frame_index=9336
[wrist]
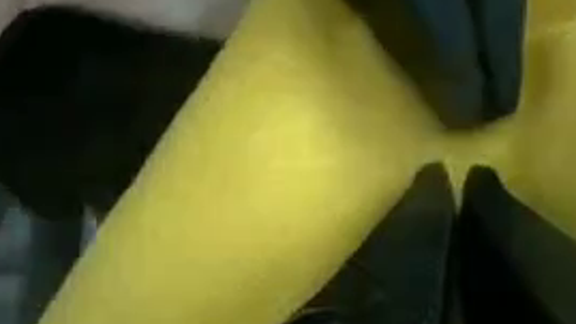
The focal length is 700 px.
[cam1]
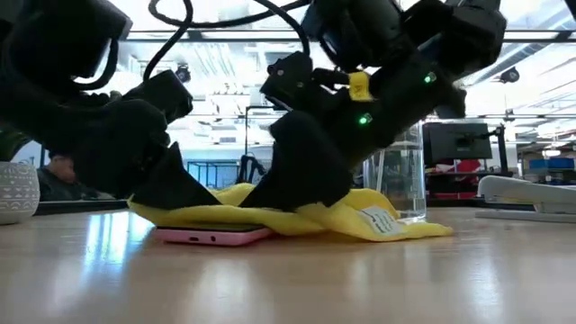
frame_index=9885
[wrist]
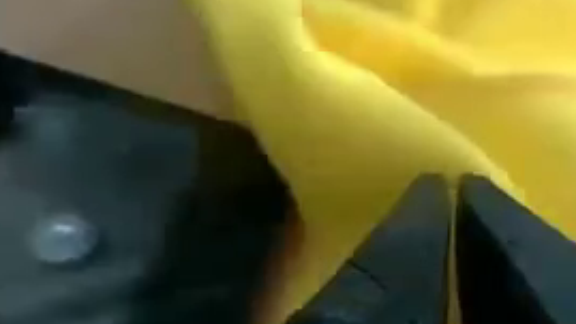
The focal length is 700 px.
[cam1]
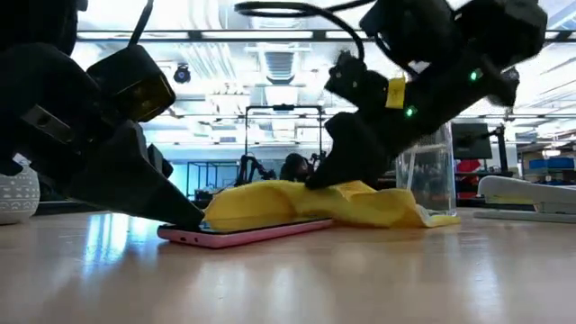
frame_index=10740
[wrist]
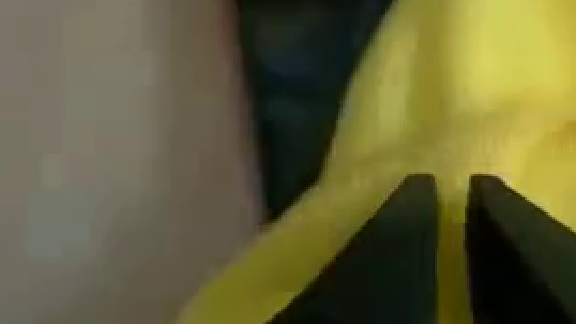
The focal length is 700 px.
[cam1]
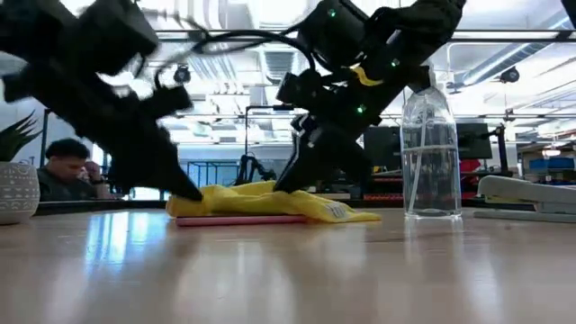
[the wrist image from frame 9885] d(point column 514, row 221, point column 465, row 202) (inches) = 0.3
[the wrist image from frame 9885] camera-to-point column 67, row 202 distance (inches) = 6.1
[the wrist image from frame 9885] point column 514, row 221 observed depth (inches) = 3.3
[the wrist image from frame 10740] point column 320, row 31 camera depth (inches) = 5.7
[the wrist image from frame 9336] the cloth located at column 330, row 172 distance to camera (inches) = 4.1
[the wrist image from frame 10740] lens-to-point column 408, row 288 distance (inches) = 2.8
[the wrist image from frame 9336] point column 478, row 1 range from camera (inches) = 3.8
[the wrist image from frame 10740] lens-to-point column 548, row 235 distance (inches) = 3.2
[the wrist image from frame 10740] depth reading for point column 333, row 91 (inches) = 5.6
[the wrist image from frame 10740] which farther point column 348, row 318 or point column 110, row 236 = point column 110, row 236
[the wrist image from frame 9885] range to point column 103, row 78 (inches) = 6.7
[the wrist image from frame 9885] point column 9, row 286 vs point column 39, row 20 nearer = point column 9, row 286
